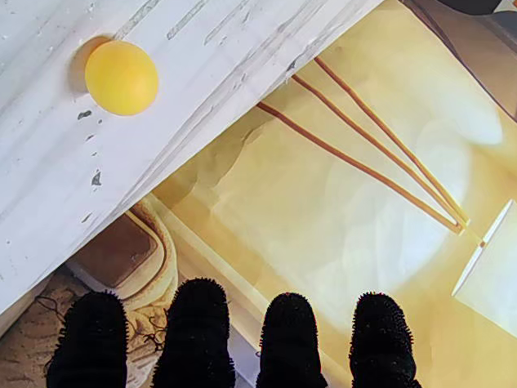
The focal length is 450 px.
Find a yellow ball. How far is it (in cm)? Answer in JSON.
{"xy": [122, 78], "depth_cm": 24.2}
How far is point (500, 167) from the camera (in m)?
0.791
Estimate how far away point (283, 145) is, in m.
0.671
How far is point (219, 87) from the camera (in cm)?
45.0
